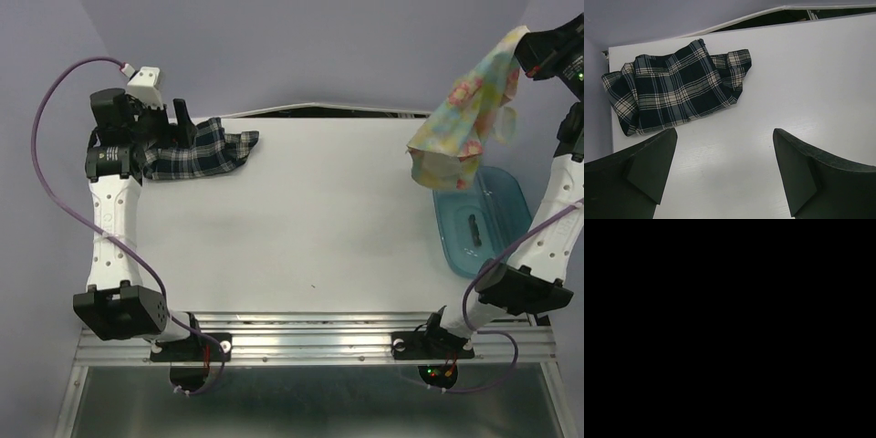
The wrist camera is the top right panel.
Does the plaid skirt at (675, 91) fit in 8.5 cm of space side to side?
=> No.
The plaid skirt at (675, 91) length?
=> 37.3 cm.
